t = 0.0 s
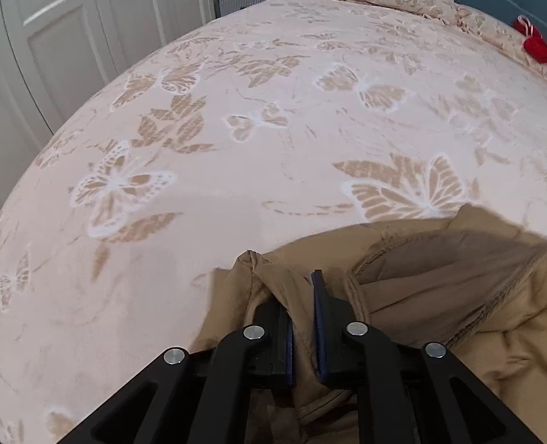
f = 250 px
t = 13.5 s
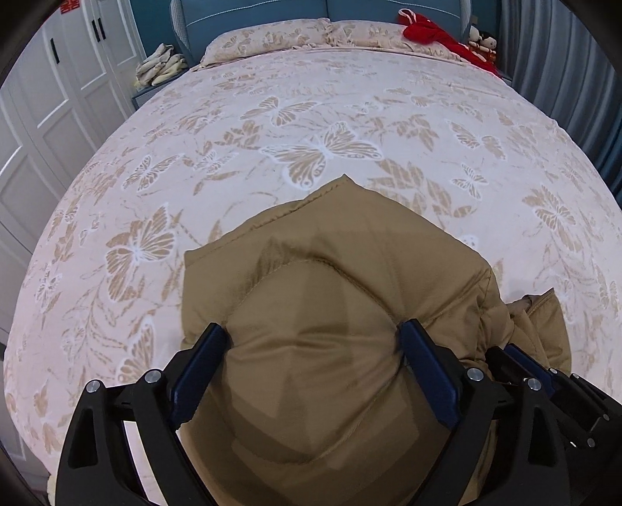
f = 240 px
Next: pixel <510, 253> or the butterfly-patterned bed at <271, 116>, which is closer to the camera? pixel <510, 253>
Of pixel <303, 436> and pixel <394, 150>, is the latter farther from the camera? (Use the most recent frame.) Yes.
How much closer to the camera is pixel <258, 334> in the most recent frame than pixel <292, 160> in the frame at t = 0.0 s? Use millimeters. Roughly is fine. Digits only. 112
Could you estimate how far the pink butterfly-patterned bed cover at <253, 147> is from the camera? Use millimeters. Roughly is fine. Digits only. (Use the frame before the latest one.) 220
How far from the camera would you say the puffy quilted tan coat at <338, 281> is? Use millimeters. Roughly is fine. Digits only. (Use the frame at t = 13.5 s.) 106
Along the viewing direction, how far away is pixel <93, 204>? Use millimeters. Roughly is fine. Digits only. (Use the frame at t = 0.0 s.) 193
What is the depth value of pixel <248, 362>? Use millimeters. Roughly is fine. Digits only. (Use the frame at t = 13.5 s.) 94
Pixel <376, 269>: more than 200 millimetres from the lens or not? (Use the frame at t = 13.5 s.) No.
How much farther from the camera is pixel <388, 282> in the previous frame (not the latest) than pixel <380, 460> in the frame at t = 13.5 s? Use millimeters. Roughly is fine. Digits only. 56
